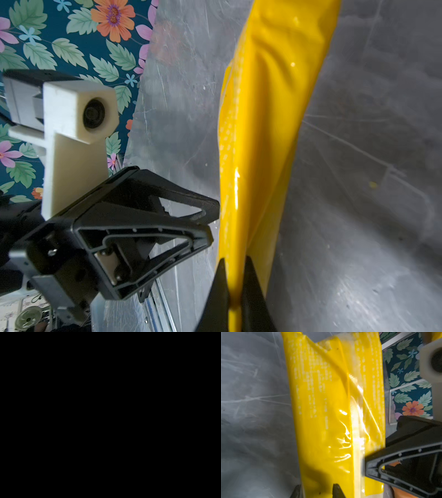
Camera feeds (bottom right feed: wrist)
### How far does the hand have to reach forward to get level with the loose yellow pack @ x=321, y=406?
In the pointing direction, the distance still to close between the jaws and the loose yellow pack @ x=321, y=406 is 2.8 centimeters.

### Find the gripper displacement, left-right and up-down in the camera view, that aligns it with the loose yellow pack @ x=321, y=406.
The gripper is lined up with the loose yellow pack @ x=321, y=406 once it moves 0.3 centimeters to the right and 5.6 centimeters up.

